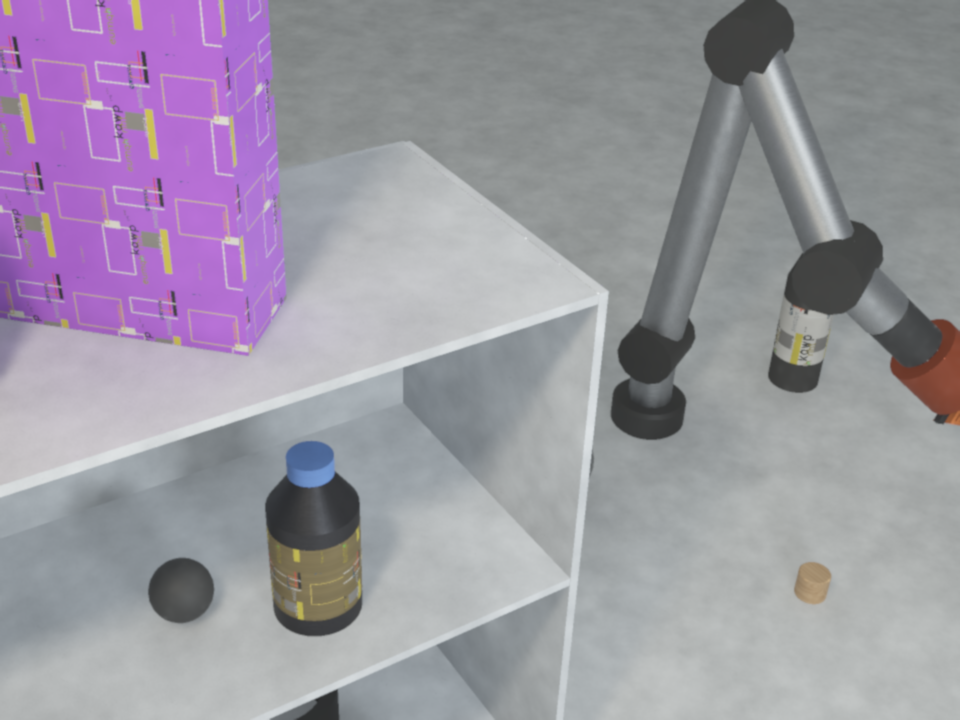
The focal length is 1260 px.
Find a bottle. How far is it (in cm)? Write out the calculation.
Location: (314, 544)
Opposite edges: (268, 541), (360, 536)
Apparent size = √((360 - 268)² + (541 - 536)²) = 92 px
Physical size ≈ 5.8 cm
Depth = focal length × physical size / apparent size = 1260 × 5.8 / 92 = 79.4 cm
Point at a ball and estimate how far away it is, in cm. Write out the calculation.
Location: (181, 590)
Opposite edges: (148, 590), (213, 590)
Apparent size = 213 - 148 = 65 px
Physical size ≈ 4.1 cm
Depth = focal length × physical size / apparent size = 1260 × 4.1 / 65 = 79.5 cm
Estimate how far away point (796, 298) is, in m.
1.43
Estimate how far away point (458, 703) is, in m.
1.09
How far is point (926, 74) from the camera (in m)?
2.35
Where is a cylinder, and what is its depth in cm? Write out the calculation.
Location: (812, 583)
Opposite edges: (807, 602), (817, 563)
Apparent size = √((817 - 807)² + (602 - 563)²) = 40 px
Physical size ≈ 3.8 cm
Depth = focal length × physical size / apparent size = 1260 × 3.8 / 40 = 119.7 cm
